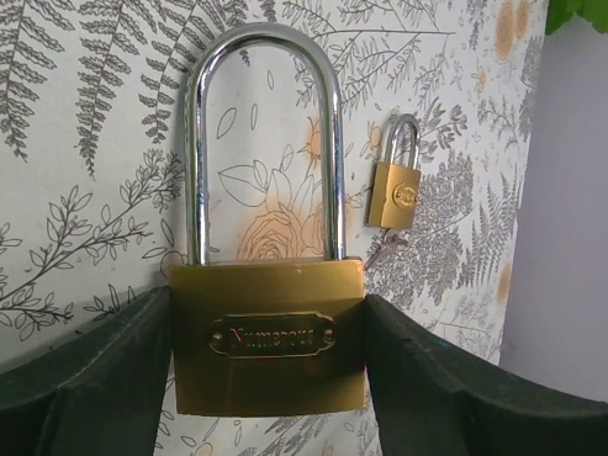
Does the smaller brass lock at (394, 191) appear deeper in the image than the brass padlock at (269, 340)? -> yes
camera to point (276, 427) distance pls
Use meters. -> 0.210 m
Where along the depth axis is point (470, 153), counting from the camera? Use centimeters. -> 34.6 cm
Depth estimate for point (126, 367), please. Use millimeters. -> 99 mm
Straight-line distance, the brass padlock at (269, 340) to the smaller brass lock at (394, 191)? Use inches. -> 5.0 in
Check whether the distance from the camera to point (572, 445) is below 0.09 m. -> yes
